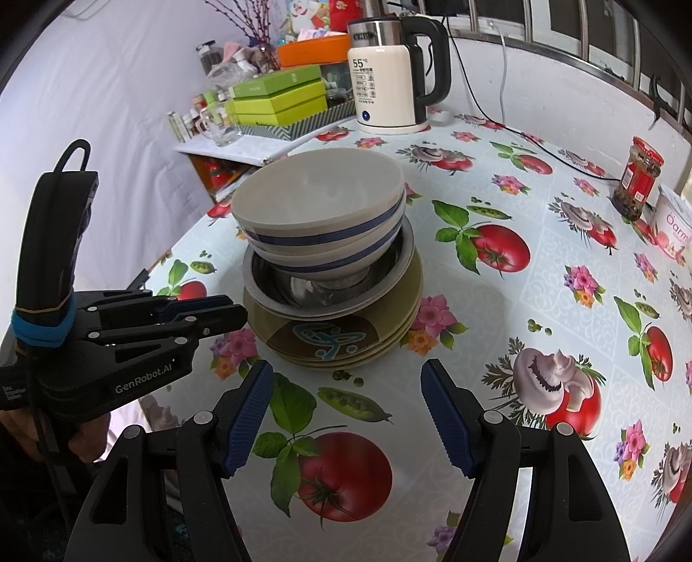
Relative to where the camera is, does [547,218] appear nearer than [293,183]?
No

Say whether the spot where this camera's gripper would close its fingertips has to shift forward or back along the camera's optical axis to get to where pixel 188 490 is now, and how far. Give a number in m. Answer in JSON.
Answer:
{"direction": "back", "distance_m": 0.085}

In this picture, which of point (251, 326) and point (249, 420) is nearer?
point (249, 420)

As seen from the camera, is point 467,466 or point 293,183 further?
point 293,183

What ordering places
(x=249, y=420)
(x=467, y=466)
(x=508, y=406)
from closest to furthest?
(x=467, y=466) < (x=249, y=420) < (x=508, y=406)

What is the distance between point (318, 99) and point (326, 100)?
37mm

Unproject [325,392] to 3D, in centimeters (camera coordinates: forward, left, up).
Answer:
(19.0, 1.5, -7.4)

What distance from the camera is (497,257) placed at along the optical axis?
0.232 m

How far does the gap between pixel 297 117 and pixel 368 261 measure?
521mm

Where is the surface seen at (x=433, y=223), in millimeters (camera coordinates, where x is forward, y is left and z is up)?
(270, -95, 77)

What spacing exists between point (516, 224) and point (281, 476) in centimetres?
33.6

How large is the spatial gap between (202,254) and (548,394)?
0.405 m

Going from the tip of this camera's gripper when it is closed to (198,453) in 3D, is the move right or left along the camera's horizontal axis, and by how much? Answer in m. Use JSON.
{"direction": "left", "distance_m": 0.043}

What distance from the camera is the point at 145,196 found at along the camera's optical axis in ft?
2.677

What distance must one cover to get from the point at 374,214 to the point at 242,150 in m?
0.552

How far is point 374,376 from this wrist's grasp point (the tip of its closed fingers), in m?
0.070

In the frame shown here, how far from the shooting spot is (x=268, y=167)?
18.1 centimetres

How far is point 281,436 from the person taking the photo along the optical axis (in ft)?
0.573

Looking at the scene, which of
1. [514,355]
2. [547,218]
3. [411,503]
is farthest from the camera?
[547,218]

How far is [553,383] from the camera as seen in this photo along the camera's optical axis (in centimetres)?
15.4

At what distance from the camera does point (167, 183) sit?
864mm

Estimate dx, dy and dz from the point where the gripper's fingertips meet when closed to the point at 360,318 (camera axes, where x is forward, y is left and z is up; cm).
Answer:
(5.7, -0.9, 2.0)

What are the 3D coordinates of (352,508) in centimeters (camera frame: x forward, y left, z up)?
(13.7, -0.5, -14.4)

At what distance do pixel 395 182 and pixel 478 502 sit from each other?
0.508 feet

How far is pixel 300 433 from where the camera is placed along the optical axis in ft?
0.572

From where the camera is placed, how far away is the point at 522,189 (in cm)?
28.8

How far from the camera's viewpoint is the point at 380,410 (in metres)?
0.176
